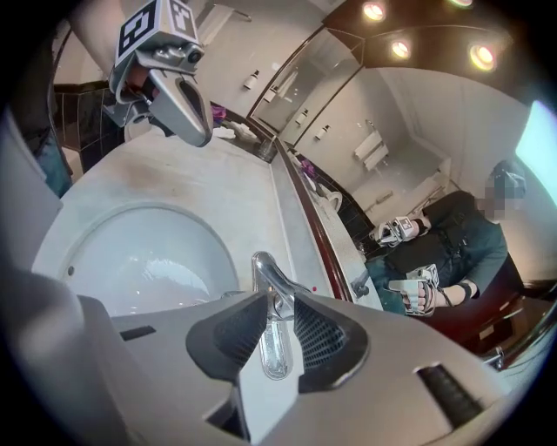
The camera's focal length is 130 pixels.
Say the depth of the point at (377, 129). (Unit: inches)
Along the camera's viewing axis, the point at (377, 129) is 42.3 inches out.
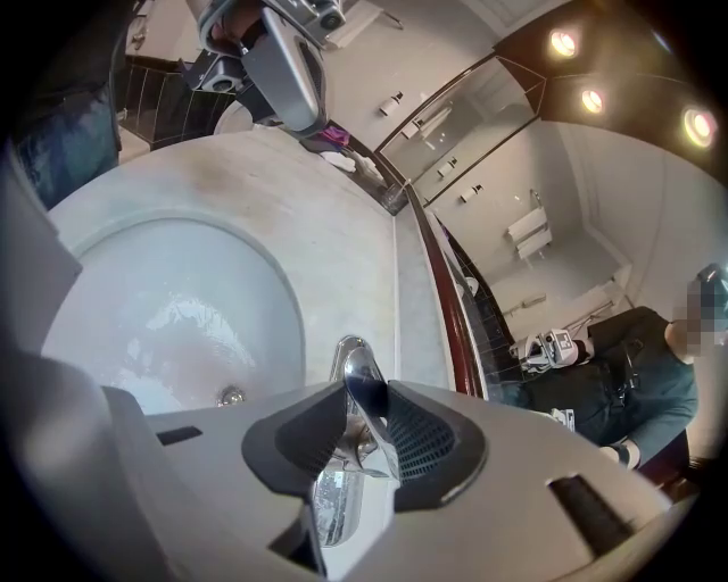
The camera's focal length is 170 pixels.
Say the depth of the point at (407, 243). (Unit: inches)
Along the camera's viewing axis, the point at (407, 243) is 19.6 inches out.
